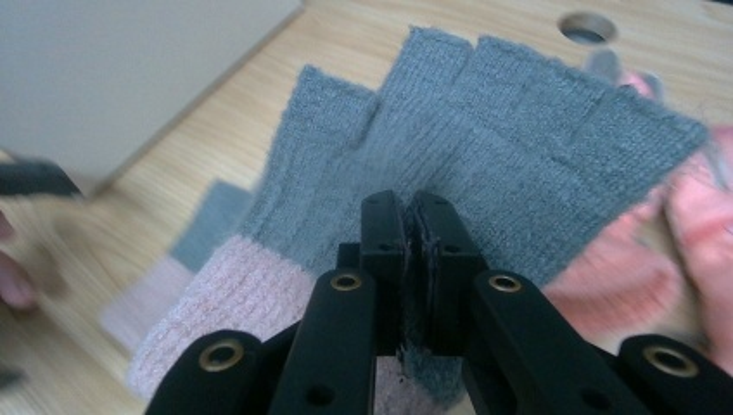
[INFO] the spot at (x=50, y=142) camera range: 0.245 m
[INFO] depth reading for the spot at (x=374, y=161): 0.136 m
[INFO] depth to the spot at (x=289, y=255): 0.140 m
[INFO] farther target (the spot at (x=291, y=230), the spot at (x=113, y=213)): the spot at (x=113, y=213)
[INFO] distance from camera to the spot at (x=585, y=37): 0.341 m
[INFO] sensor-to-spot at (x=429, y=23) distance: 0.365 m
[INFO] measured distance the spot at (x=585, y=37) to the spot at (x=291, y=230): 0.345 m
